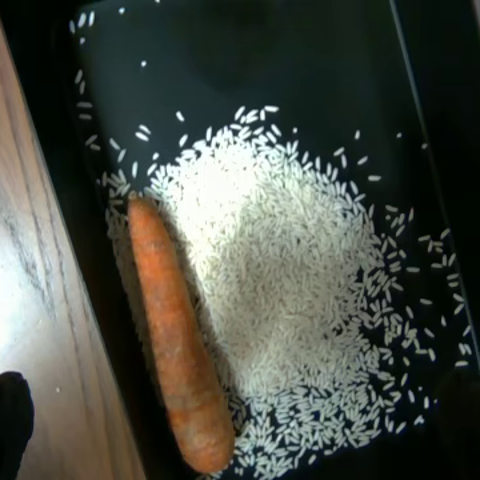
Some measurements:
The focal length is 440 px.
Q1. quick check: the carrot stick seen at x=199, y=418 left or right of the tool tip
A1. Left, no doubt.

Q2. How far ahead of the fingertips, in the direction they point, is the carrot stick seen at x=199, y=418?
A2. It's 63 millimetres.

